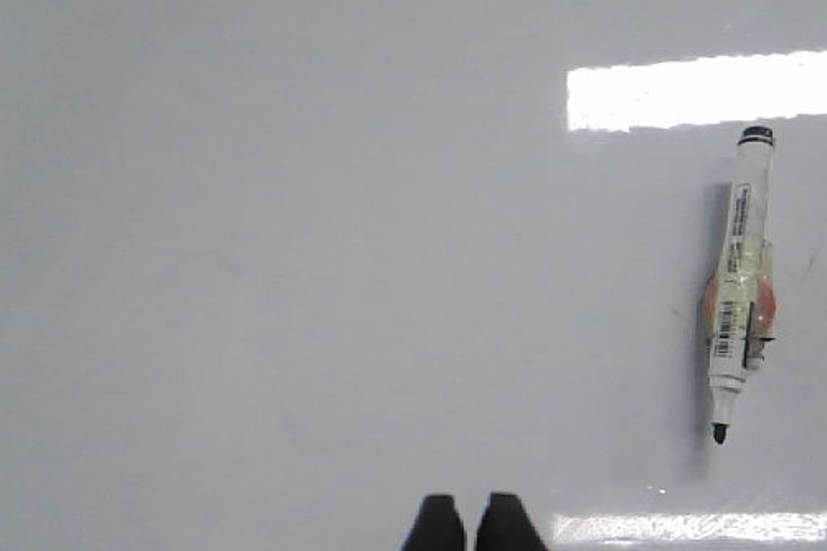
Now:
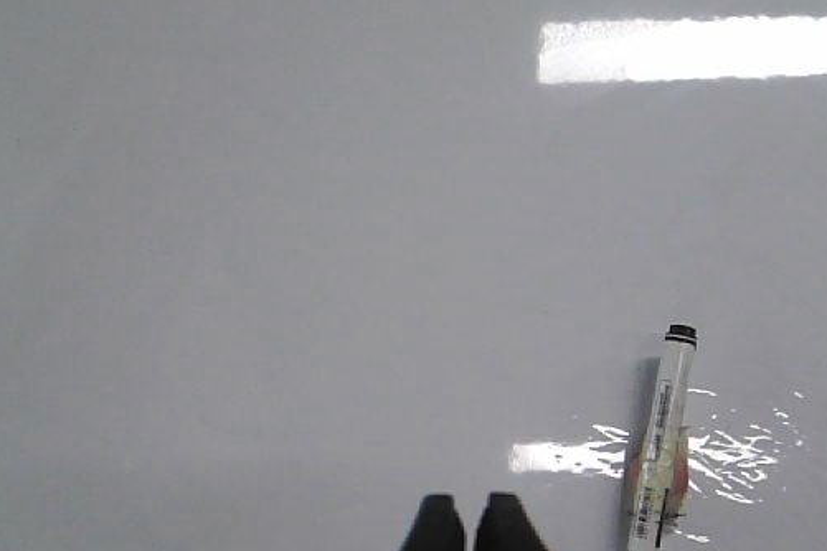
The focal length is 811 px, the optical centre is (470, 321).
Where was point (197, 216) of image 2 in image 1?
[218, 55]
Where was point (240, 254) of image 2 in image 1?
[263, 90]
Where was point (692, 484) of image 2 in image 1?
[779, 307]
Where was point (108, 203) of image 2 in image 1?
[125, 45]
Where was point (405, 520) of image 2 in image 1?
[448, 359]
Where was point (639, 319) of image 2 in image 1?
[705, 142]
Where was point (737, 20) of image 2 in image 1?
out of view
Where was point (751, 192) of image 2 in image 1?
[821, 11]
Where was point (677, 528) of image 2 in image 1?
[764, 357]
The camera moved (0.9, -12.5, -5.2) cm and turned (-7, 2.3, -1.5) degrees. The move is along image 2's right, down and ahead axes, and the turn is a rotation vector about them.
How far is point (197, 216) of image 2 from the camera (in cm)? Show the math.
Match in image 1: (218, 55)
Lens distortion: small
Corrected for the turn = (218, 55) rotated by (7, -2.3, 1.5) degrees = (177, -72)
Disparity in y = -72 - 216 = -288 px
Pixels from centre = -72 - 321 = -393 px
Depth = (focal length * move down - pixels from centre * move ahead) / disparity = (811 * (-12.5) - (-393) * (-5.2)) / (-288) = (-10137.5 - 2043.6) / (-288) = -12181.1 / (-288) = 42.3 cm
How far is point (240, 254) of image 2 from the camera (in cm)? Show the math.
Match in image 1: (263, 90)
Lens distortion: small
Corrected for the turn = (263, 90) rotated by (7, -2.3, 1.5) degrees = (226, -31)
Disparity in y = -31 - 254 = -285 px
Pixels from centre = -31 - 321 = -352 px
Depth = (focal length * move down - pixels from centre * move ahead) / disparity = (811 * (-12.5) - (-352) * (-5.2)) / (-285) = (-10137.5 - 1830.4) / (-285) = -11967.9 / (-285) = 42.0 cm
